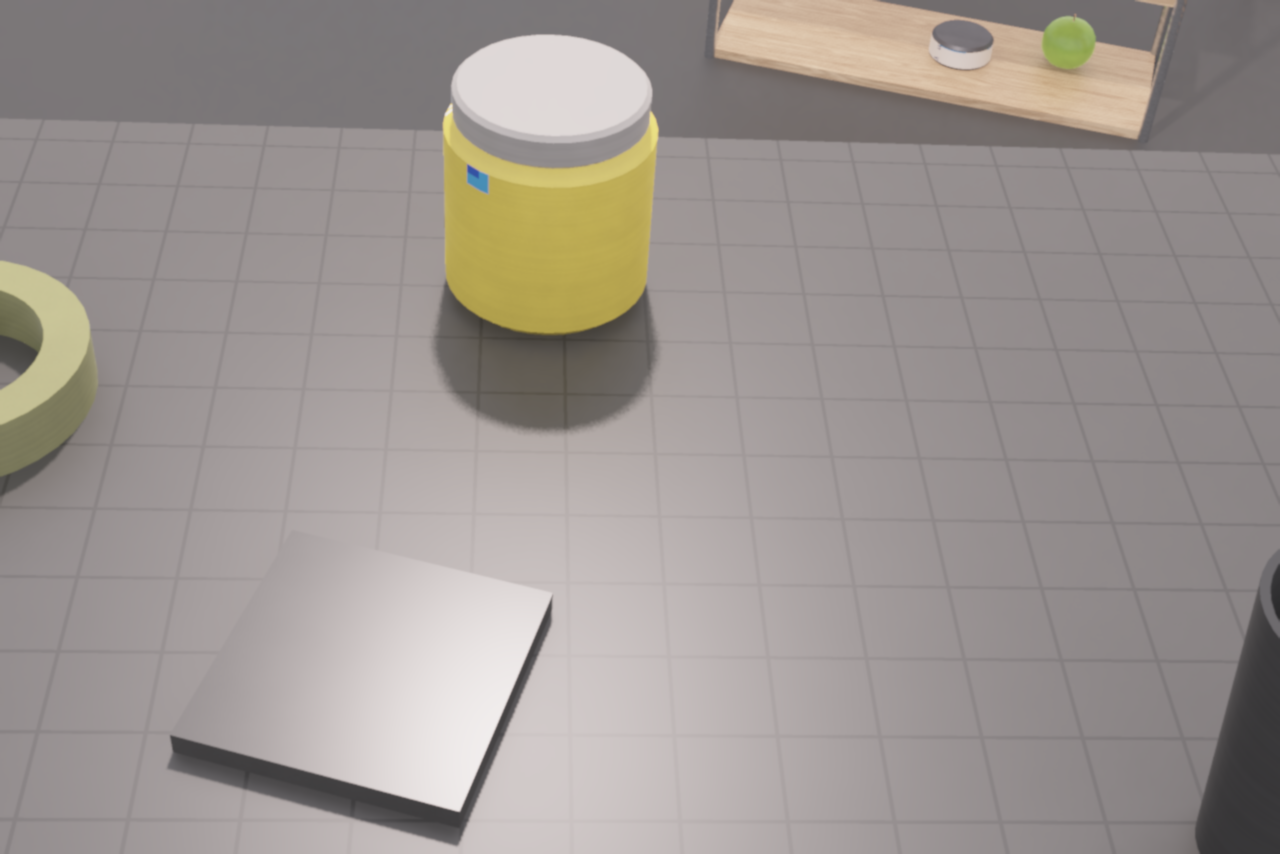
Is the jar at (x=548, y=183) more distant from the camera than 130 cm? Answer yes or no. no
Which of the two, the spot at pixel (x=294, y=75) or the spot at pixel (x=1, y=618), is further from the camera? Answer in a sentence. Of the spot at pixel (x=294, y=75) and the spot at pixel (x=1, y=618), the one farther from the camera is the spot at pixel (x=294, y=75).
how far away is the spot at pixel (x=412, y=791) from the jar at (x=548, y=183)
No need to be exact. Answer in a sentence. A string stretched from the jar at (x=548, y=183) to the spot at pixel (x=412, y=791) would measure 25 cm.
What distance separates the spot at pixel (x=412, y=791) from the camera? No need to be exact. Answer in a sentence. The spot at pixel (x=412, y=791) appears at a camera distance of 58 cm.
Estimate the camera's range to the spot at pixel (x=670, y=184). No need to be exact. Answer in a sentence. The depth of the spot at pixel (x=670, y=184) is 86 cm.
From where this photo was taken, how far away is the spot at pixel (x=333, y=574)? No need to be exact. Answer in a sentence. The distance from the camera to the spot at pixel (x=333, y=574) is 65 cm.
